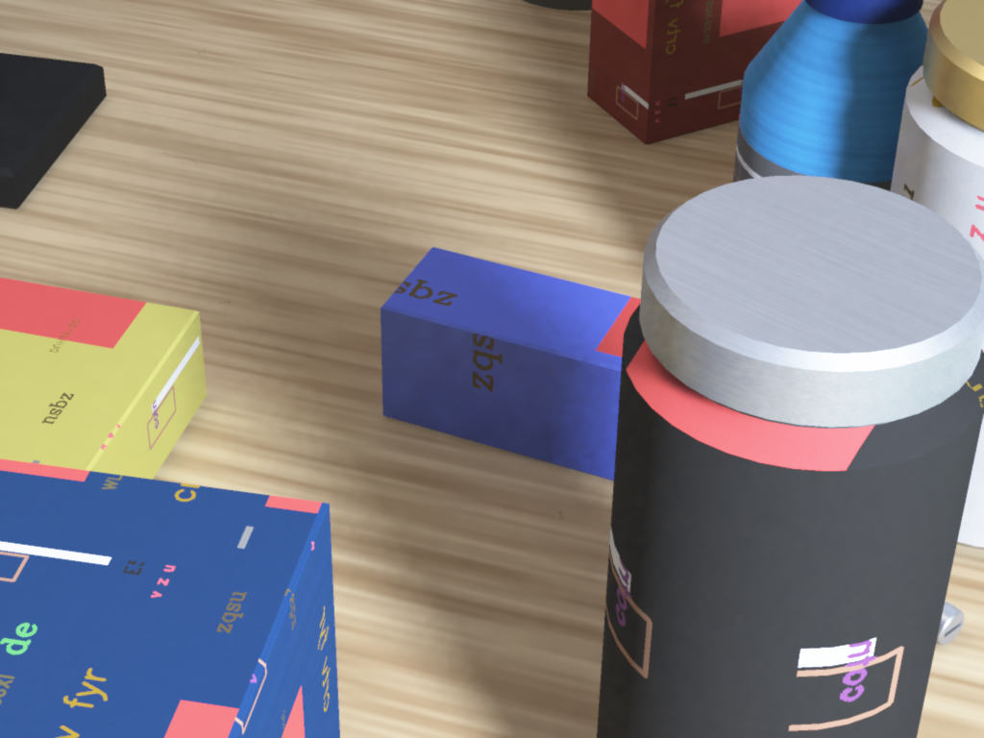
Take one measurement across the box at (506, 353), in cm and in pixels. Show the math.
Real size ≈ 4.7 cm
Edges: (484, 443), (528, 271)
Size in the image = √((528 − 484)² + (443 − 271)²) = 178 px
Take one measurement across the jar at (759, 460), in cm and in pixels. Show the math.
Real size ≈ 6.1 cm
Edges: (616, 451), (971, 474)
Size in the image = √((971 − 616)² + (474 − 451)²) = 356 px
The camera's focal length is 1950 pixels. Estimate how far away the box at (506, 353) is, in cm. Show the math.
Distance from the camera = focal length × real size / size in the image = 1950 × 4.7 / 178 = 51.5 cm
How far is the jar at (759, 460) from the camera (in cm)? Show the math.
Distance from the camera = focal length × real size / size in the image = 1950 × 6.1 / 356 = 33.4 cm
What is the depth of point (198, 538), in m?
0.252
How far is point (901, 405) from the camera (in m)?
0.312
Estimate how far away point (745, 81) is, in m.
0.505
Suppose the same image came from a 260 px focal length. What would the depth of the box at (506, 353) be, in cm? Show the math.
Distance from the camera = focal length × real size / size in the image = 260 × 4.7 / 178 = 6.9 cm
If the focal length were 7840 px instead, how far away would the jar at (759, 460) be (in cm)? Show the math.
Distance from the camera = focal length × real size / size in the image = 7840 × 6.1 / 356 = 134.3 cm
